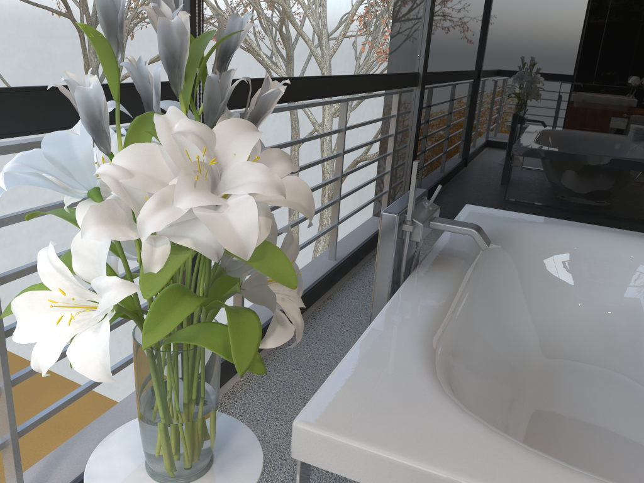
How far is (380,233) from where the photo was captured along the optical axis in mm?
1791

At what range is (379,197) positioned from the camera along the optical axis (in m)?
6.09

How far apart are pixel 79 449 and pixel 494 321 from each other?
2841 mm

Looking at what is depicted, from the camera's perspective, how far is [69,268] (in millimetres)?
846

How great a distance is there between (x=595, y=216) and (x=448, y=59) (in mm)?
1419

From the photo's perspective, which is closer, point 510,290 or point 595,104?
point 510,290

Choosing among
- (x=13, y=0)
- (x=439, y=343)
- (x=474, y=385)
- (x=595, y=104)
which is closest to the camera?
(x=439, y=343)

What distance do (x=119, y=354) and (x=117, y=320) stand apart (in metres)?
1.57

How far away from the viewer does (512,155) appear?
375cm

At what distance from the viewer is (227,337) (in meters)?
0.80

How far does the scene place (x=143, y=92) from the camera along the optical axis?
0.84 metres

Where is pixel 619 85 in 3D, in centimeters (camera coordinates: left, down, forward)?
(-181, -92, 340)

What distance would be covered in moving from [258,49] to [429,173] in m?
8.39

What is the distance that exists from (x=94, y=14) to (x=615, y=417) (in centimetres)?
1542

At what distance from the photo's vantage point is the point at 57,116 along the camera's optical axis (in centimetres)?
116

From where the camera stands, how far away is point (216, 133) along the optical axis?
2.44 feet

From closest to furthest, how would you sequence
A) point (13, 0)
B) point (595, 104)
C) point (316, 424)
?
point (316, 424) → point (13, 0) → point (595, 104)

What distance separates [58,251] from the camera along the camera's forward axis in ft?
7.59

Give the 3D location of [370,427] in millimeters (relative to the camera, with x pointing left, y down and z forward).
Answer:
(-94, 370, 1079)

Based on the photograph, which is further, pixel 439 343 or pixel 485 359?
pixel 485 359

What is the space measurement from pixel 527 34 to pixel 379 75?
1.18 m

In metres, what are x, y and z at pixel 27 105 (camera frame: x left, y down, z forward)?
(0.57, -0.25, 1.09)

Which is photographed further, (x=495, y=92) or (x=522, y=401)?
(x=495, y=92)
